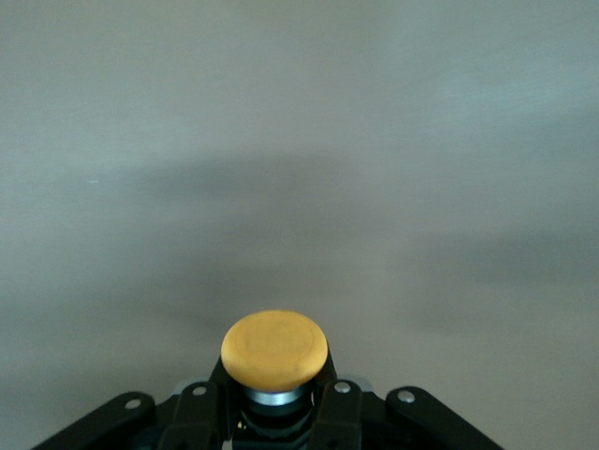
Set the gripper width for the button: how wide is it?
1.5 inches

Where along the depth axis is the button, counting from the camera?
5.1 inches

